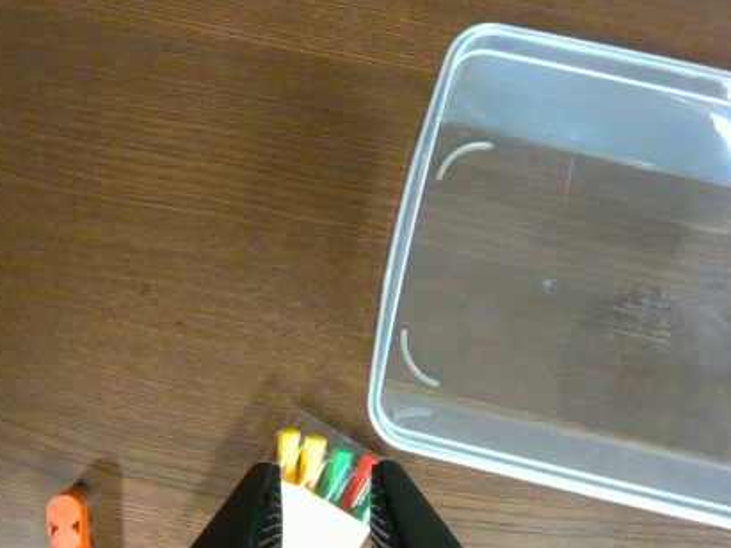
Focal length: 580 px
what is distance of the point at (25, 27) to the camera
I'd estimate 33.9 cm.
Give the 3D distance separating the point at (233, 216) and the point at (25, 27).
Roughly 17.2 cm.
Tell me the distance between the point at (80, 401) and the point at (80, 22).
Around 22.8 cm, point to point.
